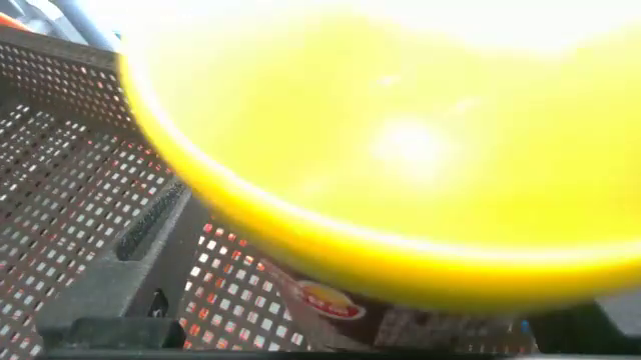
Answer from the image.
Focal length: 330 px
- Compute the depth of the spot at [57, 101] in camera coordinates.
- Looking through the camera, the spot at [57, 101] is about 32.5 centimetres away.
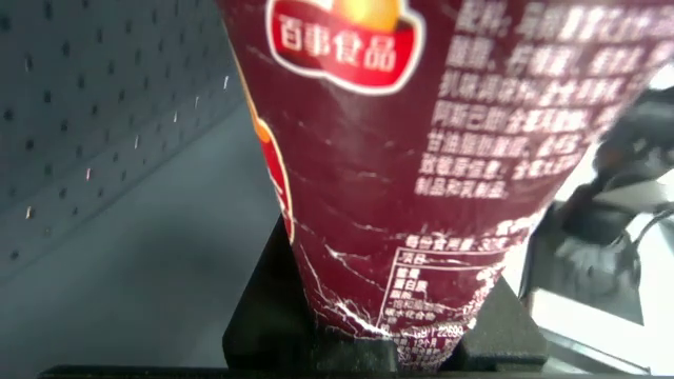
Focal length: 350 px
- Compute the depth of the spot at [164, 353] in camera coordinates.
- Looking through the camera, the spot at [164, 353] is about 23.6 centimetres away.
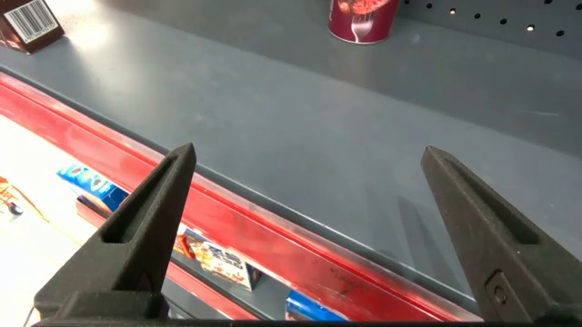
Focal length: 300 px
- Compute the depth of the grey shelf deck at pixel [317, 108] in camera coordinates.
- Looking through the camera, the grey shelf deck at pixel [317, 108] is about 22.8 centimetres away.
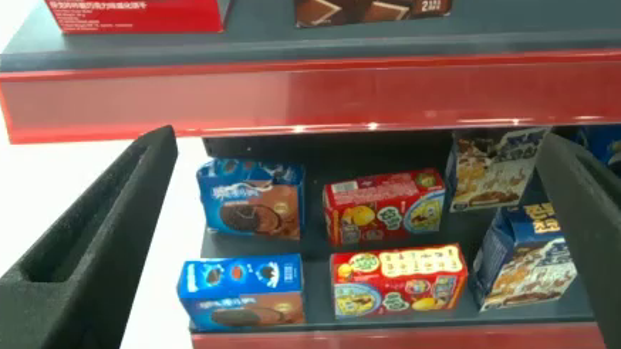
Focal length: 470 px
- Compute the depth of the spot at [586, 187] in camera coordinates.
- Looking through the camera, the spot at [586, 187] is about 10.5 centimetres away.
